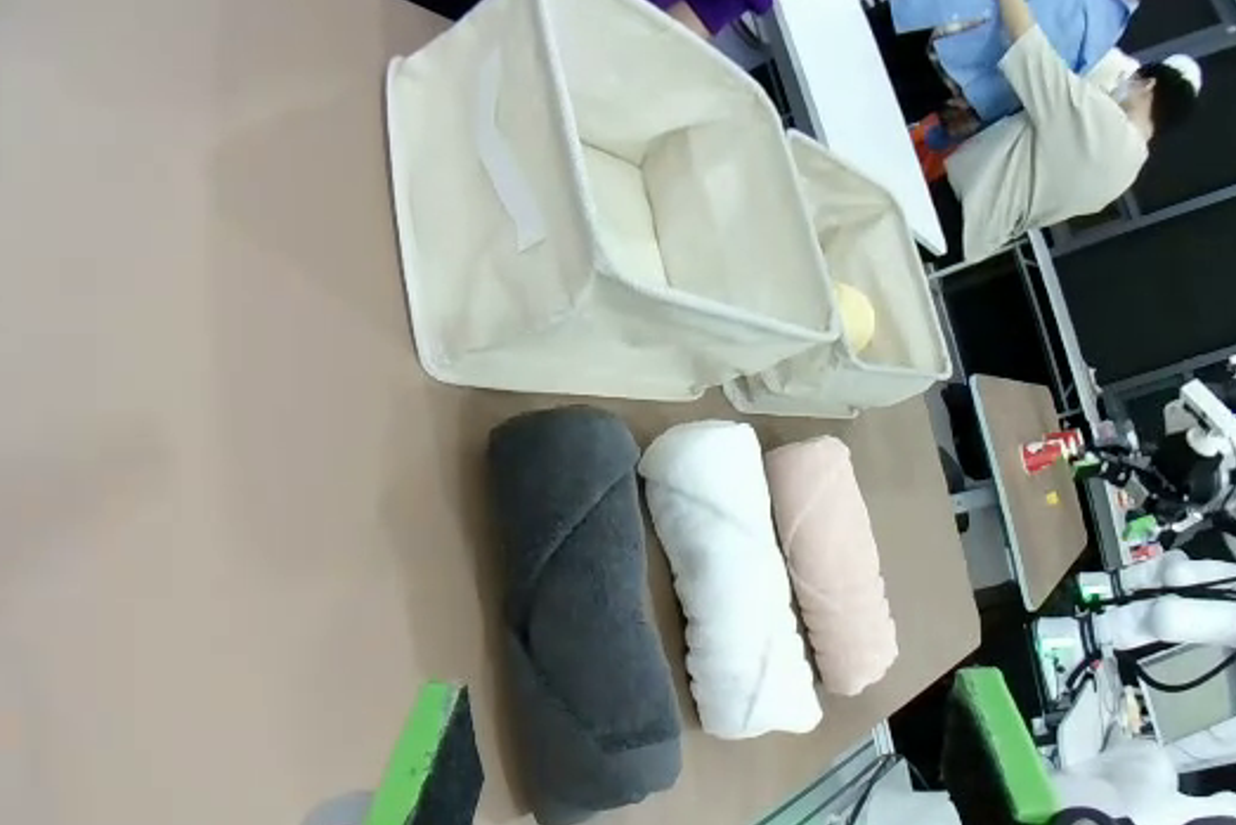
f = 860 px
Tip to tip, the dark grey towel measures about 206 mm.
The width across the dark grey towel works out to 78 mm.
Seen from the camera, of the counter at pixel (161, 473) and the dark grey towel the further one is the dark grey towel.
